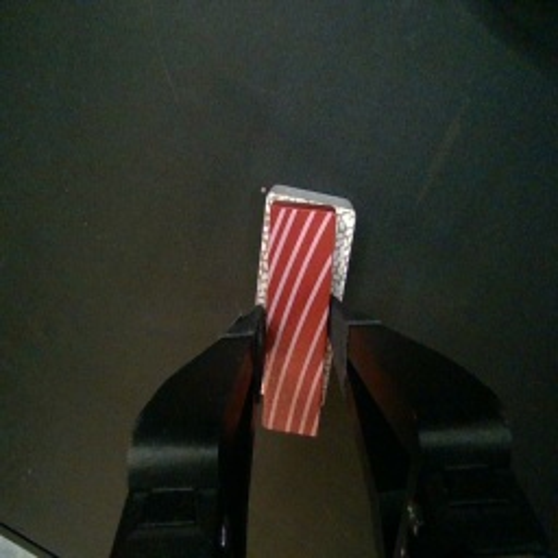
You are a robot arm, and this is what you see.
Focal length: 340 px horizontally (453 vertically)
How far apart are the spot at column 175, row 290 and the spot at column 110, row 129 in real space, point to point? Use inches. Roughly 2.7 inches.
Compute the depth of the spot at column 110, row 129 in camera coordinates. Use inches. Roughly 6.7 inches.
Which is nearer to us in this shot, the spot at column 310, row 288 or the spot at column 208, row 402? The spot at column 208, row 402.
